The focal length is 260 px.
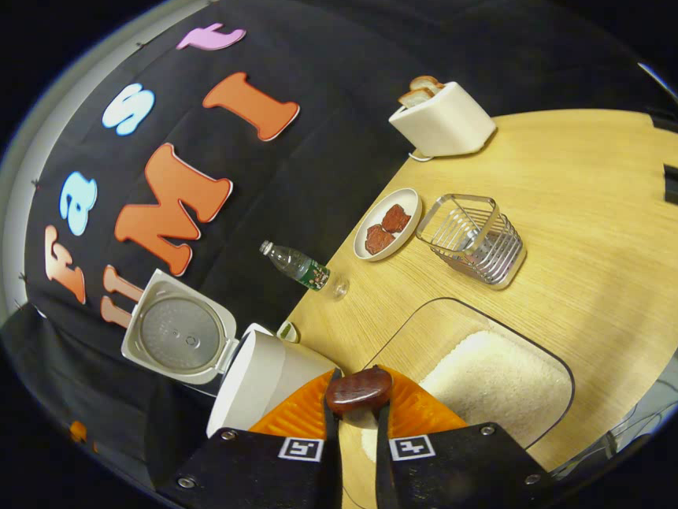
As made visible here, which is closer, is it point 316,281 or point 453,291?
point 453,291

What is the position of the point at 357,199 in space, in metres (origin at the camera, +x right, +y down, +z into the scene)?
(0.055, -0.194, 0.769)

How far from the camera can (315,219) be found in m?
0.76

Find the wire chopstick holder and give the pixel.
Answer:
(476, 239)

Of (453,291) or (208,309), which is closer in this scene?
(453,291)

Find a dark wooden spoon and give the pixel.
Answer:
(360, 388)

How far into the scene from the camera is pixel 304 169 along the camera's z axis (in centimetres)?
69.7

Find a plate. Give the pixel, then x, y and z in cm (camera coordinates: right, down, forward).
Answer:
[387, 223], at (11.0, -8.0, 56.0)

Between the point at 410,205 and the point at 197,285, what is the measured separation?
2.276ft

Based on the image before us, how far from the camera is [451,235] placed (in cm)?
30.9

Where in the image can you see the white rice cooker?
(261, 368)

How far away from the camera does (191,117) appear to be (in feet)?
1.79

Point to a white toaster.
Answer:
[442,117]

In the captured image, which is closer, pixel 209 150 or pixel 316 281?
pixel 316 281

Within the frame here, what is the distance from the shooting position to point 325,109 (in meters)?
0.64

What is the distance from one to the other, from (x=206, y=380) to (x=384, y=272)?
1.609 ft

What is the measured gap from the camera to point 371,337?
0.41 m

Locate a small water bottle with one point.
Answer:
(301, 266)

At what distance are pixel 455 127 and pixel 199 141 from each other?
2.181 ft

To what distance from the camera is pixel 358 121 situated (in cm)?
67.9

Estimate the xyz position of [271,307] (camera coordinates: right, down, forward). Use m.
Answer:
(-0.232, 0.204, 0.820)

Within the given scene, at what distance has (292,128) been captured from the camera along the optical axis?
0.65 metres

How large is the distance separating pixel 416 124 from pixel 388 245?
0.31m
